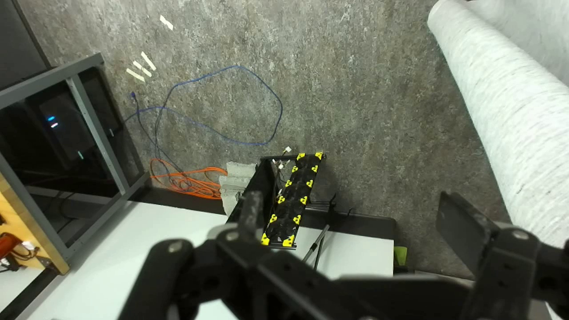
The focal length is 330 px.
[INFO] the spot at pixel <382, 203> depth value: 186 centimeters
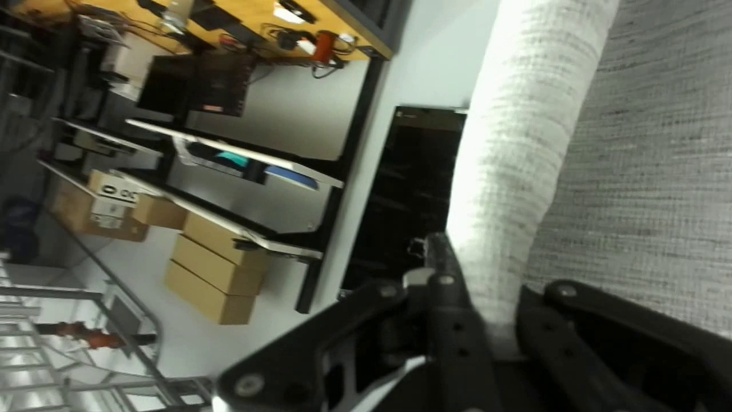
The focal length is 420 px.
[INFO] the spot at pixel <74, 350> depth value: 255 centimeters
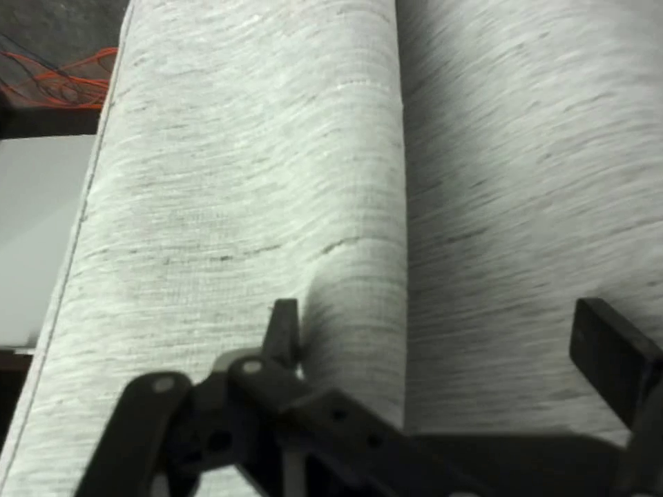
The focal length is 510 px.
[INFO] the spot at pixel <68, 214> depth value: 172 centimeters
